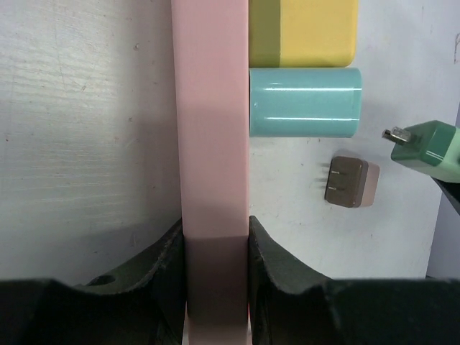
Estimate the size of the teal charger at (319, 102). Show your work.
Real span ≈ 4.6 cm
Edge pixels: (250, 102), (361, 102)
Span in pixels = 361 − 250 = 111 px
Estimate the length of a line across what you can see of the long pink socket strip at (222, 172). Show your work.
Real span ≈ 2.5 cm
Edge pixels: (180, 172), (247, 172)
Span in pixels = 247 − 180 = 67 px
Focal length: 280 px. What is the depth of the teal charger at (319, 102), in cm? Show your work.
Depth = focal length × real span ÷ span in pixels = 280 × 4.6 ÷ 111 = 11.6 cm
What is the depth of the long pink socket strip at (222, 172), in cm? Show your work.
Depth = focal length × real span ÷ span in pixels = 280 × 2.5 ÷ 67 = 10.4 cm
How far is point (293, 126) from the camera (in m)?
0.114
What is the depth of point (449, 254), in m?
0.570
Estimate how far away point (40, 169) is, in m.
0.104
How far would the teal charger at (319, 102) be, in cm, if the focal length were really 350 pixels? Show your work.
Depth = focal length × real span ÷ span in pixels = 350 × 4.6 ÷ 111 = 14.5 cm
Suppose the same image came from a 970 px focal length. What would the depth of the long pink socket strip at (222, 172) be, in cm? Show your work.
Depth = focal length × real span ÷ span in pixels = 970 × 2.5 ÷ 67 = 36.2 cm
